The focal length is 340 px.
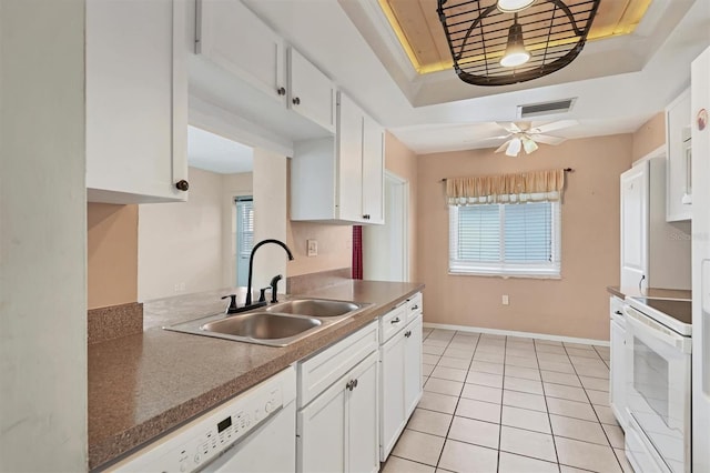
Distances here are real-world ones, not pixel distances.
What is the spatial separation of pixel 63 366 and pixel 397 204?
4.33 m

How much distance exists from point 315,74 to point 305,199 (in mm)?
734

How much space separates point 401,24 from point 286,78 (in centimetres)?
87

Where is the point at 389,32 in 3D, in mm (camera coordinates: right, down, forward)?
(200, -1168, 1979)

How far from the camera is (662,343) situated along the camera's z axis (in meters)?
1.60

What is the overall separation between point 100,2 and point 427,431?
105 inches

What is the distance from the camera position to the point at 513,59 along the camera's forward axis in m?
1.41

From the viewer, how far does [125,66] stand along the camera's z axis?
0.95m

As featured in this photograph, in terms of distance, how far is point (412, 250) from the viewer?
15.7 feet

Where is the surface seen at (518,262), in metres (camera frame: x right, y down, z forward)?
(2.17, 0.35, 4.58)

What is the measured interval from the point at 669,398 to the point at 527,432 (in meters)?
1.03

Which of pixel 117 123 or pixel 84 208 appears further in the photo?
pixel 117 123

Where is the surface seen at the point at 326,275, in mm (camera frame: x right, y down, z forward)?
(-219, 305, 2676)

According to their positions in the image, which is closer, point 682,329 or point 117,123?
point 117,123

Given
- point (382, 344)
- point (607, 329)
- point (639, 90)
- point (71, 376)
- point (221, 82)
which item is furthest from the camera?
point (607, 329)

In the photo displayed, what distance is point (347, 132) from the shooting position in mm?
2246

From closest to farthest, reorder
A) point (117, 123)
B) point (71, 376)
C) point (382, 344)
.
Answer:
point (71, 376) → point (117, 123) → point (382, 344)

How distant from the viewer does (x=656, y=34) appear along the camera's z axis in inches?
73.2

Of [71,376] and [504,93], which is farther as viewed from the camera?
[504,93]

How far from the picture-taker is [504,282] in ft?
15.1

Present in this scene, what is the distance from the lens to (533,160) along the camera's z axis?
14.5 feet

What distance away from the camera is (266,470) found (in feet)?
3.26

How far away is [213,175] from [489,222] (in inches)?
167
